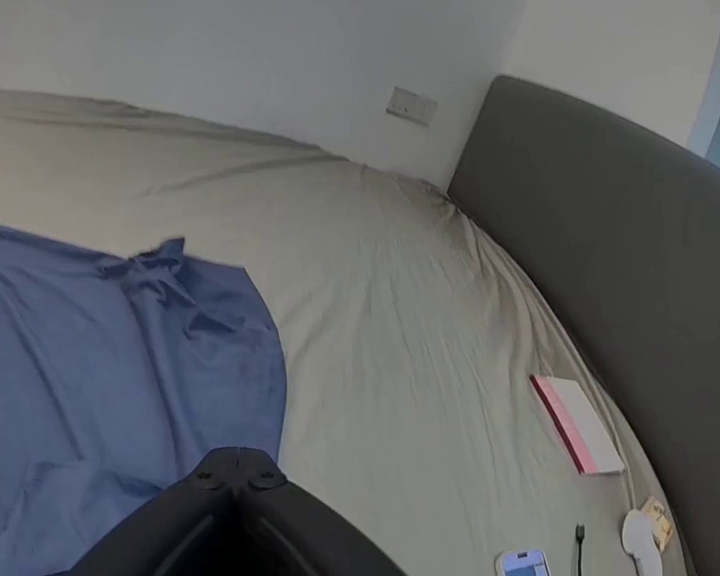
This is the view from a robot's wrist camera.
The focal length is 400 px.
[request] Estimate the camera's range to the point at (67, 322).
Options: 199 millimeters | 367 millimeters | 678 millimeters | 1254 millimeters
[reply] 367 millimeters
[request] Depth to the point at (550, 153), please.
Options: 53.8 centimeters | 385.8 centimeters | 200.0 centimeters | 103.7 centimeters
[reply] 103.7 centimeters
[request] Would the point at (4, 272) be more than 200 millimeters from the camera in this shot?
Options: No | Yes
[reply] Yes
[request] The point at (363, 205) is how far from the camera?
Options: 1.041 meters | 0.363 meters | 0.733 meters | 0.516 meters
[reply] 1.041 meters
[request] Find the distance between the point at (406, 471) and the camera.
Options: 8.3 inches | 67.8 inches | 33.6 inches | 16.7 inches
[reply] 16.7 inches
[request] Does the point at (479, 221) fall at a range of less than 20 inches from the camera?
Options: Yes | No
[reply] No
